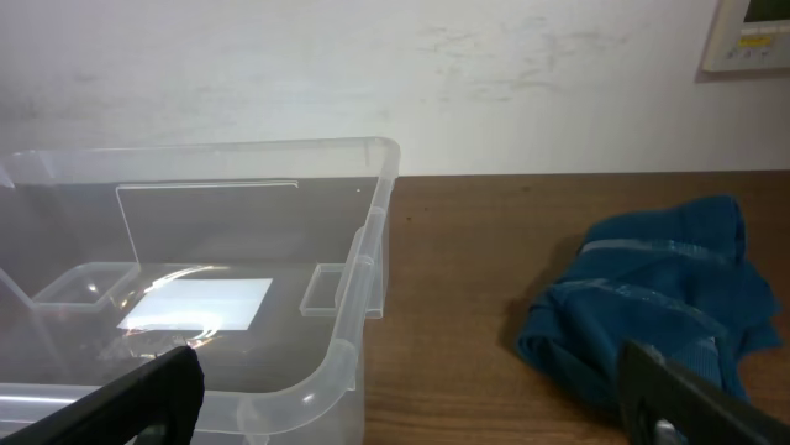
### If this photo were flipped left to right, which half would the part of the container @ <206, 246> appear in, right or left?
right

### Which half of a mirrored copy of this photo contains the part of the container @ <206, 246>, right or left?
right

